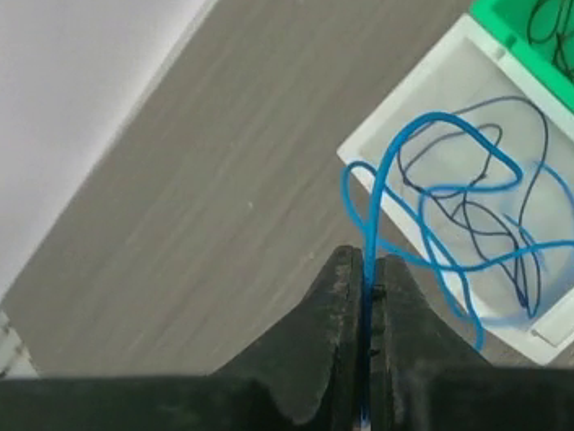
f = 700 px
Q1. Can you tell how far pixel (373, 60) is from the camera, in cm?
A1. 53.3

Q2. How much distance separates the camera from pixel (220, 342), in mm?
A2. 590

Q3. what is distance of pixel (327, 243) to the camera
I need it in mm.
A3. 542

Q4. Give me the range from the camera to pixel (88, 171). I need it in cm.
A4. 68.9

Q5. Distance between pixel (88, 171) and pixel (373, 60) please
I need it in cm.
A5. 30.6

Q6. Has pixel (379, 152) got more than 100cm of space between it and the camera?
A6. no

